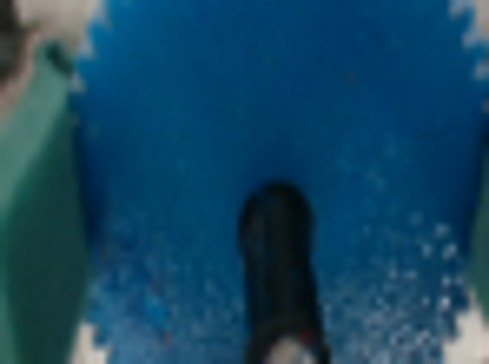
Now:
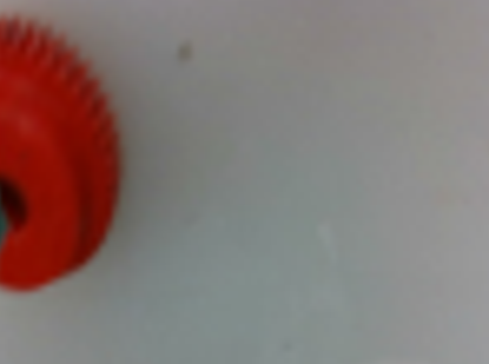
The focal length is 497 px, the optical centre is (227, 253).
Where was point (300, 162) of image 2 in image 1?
out of view
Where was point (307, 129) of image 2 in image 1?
out of view
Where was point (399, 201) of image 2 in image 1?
out of view
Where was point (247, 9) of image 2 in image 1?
out of view
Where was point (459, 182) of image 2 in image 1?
out of view
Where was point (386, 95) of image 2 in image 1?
out of view
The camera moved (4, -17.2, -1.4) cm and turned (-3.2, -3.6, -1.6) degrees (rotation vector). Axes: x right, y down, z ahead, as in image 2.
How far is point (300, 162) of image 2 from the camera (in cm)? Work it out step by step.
Match in image 1: out of view, so can't triangulate
Depth by eye ≈ 23.6 cm
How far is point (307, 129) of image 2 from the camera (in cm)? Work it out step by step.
Match in image 1: out of view, so can't triangulate
Depth by eye ≈ 23.0 cm
